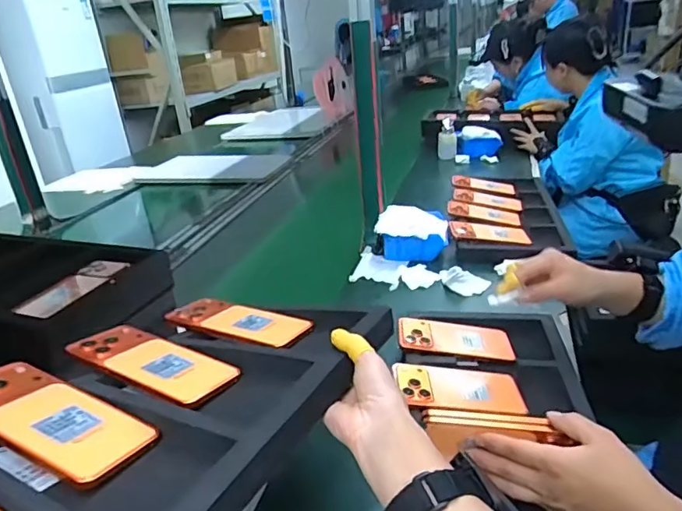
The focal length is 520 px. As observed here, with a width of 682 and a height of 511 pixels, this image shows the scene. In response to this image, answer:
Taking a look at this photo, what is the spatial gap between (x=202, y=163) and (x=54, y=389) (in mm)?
1641

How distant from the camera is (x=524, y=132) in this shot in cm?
147.1

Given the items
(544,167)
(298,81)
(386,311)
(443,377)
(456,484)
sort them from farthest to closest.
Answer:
(298,81), (544,167), (443,377), (386,311), (456,484)

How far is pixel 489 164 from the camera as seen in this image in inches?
60.54

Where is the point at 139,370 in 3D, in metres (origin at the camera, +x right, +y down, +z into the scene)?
(-0.187, 0.107, 0.479)

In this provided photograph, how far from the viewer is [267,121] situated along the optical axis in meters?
2.737

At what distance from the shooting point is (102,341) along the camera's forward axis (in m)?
0.513

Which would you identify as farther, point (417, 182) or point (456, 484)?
point (417, 182)

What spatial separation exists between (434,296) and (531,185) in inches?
19.39

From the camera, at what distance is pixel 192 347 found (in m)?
0.532

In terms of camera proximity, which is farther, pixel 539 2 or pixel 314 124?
pixel 314 124

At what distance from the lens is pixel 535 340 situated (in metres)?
0.760

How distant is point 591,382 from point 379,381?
22.05 inches

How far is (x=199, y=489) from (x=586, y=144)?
4.134 ft

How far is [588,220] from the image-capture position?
135.6cm

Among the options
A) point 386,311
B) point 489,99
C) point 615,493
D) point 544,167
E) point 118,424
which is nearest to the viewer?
point 118,424

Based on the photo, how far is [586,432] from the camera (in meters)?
0.485

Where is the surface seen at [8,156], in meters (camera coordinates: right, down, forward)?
(-0.867, -0.257, 1.337)

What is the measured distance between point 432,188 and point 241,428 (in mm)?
1159

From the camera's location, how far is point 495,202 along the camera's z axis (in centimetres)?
118.5

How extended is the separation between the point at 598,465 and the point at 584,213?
3.407 ft

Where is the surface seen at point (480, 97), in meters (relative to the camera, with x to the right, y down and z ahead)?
(0.556, -0.631, 2.095)
